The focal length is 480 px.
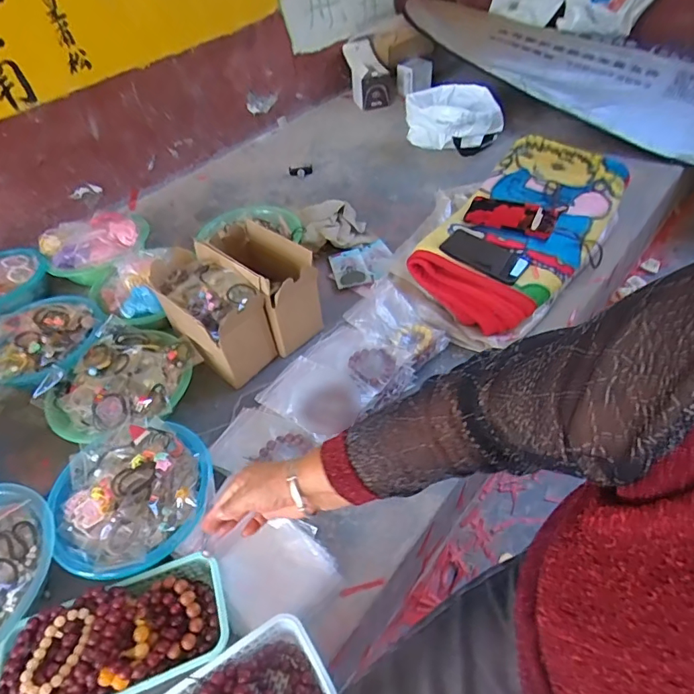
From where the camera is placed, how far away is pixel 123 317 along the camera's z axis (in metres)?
0.939

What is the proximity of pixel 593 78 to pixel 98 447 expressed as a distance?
1713 millimetres

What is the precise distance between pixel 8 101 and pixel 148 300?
0.626 m

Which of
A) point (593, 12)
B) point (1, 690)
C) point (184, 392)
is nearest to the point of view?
point (1, 690)

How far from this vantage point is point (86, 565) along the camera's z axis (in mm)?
597

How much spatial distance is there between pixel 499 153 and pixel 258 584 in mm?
1323

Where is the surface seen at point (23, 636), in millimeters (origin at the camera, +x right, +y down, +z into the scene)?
(-380, 340, 561)

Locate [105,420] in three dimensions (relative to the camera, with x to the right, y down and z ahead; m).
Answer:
(-0.384, 0.117, 0.759)

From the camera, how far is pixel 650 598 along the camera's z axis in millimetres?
235

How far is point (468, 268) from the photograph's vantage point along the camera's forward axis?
92.6 cm

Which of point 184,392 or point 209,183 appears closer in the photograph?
point 184,392

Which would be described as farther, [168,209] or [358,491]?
[168,209]

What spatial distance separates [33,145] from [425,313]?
1036 millimetres

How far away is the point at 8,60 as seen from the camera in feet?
3.499

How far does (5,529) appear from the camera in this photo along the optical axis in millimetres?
655

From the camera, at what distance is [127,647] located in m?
0.559

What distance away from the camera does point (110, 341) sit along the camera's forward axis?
2.828 ft

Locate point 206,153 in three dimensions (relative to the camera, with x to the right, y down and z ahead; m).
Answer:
(-0.451, -0.621, 1.531)

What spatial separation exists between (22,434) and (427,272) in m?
0.806

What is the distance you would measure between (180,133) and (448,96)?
2.686 ft

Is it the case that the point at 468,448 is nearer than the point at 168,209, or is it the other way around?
the point at 468,448

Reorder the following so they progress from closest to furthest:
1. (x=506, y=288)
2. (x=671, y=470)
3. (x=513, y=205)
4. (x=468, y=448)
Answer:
(x=671, y=470), (x=468, y=448), (x=506, y=288), (x=513, y=205)

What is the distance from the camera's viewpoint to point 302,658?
56.3 cm
